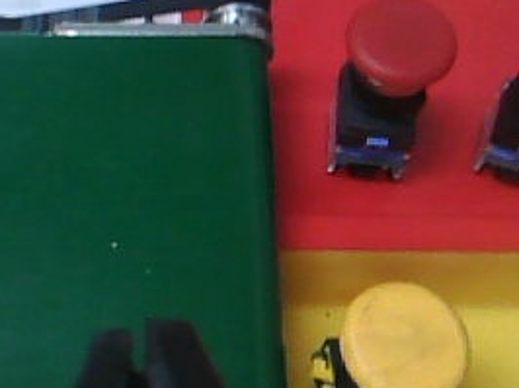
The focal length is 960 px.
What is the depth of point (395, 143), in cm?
36.5
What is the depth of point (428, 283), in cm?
36.5
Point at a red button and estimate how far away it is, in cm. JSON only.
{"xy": [402, 41], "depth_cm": 33.4}
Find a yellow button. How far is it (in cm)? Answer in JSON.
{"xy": [402, 338], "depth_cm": 28.6}
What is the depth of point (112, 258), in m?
0.308
